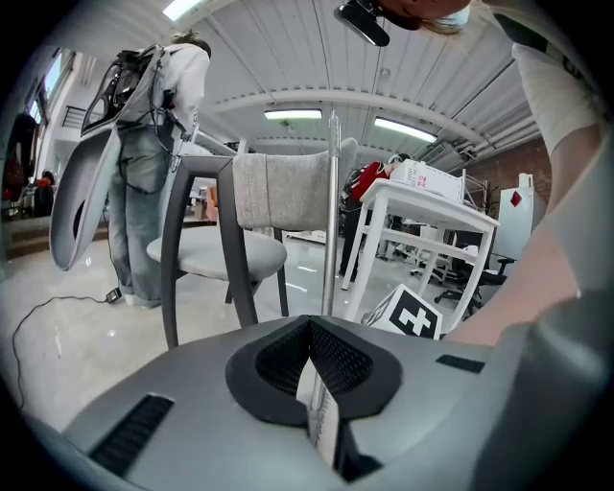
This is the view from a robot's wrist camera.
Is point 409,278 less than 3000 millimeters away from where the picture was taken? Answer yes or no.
yes
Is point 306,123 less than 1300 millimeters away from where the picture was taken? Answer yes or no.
no
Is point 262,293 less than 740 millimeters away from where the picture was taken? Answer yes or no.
no
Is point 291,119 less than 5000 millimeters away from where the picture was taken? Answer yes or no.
yes
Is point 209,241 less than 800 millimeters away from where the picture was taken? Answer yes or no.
yes
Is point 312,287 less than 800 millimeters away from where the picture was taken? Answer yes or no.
no
